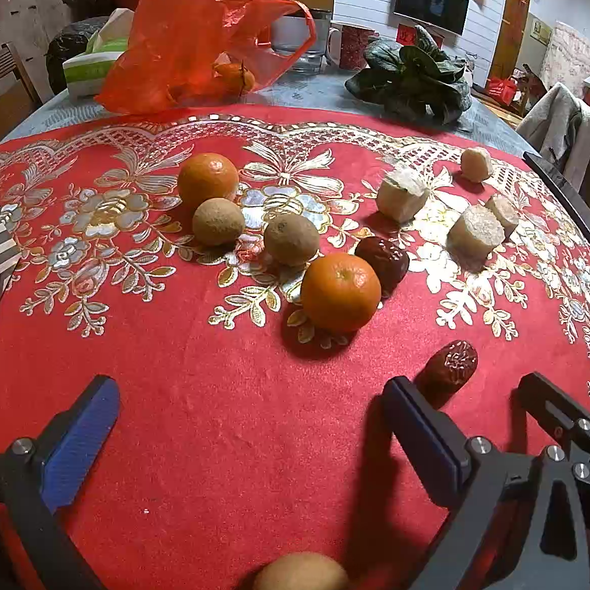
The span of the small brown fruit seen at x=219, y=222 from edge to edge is 2.5 cm.
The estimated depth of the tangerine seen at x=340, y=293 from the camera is 11.1 cm.
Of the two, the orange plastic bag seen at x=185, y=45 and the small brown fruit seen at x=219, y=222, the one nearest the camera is the small brown fruit.
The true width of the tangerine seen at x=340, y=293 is 3.1 cm.
